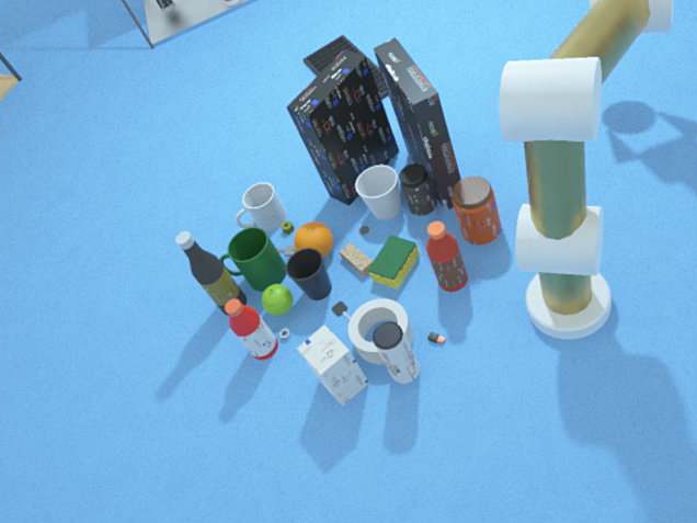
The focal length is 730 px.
the mug near (259, 266) depth from viewpoint: 4.8 ft
the box near (420, 118) range from camera: 4.3 ft
estimated depth of the sponge near (393, 261): 4.7 ft
